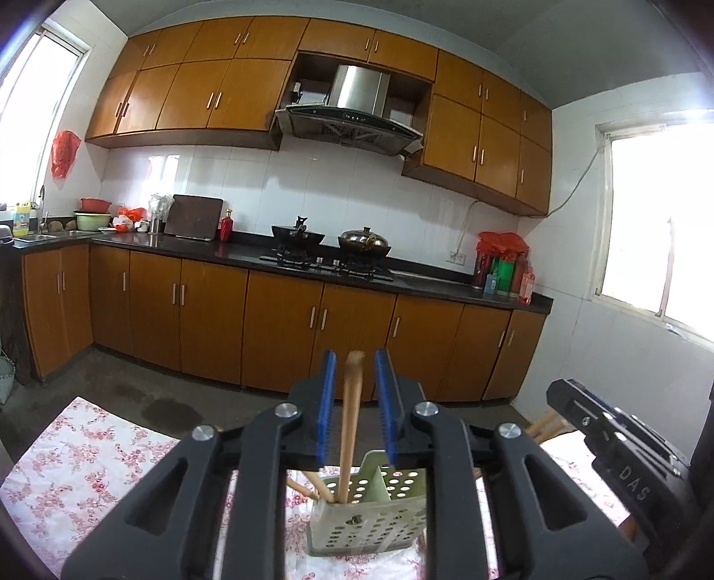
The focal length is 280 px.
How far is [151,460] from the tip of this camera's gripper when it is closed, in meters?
0.361

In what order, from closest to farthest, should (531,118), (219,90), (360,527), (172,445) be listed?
(360,527) < (172,445) < (219,90) < (531,118)

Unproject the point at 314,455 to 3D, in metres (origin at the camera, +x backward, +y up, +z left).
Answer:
(-0.063, -0.043, 0.011)

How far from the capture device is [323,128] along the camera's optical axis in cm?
142.4

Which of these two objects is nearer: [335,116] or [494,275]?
[335,116]

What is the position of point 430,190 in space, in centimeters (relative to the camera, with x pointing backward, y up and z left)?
(-182.6, 72.4, -54.0)

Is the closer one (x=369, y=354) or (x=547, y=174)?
(x=369, y=354)

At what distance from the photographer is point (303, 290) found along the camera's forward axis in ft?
4.224

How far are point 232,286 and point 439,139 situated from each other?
1.418 m

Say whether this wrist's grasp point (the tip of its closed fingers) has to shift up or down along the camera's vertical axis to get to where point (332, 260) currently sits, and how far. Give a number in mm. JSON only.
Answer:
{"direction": "up", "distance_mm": 206}

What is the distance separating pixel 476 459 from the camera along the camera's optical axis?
6.1cm

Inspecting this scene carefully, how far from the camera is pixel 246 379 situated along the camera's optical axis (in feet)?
4.414

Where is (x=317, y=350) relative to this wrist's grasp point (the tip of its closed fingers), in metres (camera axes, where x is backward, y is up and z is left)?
(-1.233, -0.263, 0.193)

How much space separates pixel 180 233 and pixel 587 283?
8.699 feet

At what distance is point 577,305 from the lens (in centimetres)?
131.2

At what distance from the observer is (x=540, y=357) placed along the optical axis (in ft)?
5.108

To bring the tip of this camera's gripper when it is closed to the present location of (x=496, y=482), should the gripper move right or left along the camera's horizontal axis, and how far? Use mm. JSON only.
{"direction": "right", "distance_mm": 36}

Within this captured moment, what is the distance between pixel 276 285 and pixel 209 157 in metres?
1.149

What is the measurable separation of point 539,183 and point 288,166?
1.790 meters

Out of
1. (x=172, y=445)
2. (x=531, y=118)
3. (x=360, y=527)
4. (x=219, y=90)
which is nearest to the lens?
(x=360, y=527)

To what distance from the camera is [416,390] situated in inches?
3.36

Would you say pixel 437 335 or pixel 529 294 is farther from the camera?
pixel 529 294

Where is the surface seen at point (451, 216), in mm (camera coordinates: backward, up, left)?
(-1885, 553, -705)

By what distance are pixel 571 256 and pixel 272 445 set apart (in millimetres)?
1998

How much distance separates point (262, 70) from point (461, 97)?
49.54 inches

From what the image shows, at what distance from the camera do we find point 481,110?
1.393 meters

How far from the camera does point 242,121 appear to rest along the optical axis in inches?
48.13
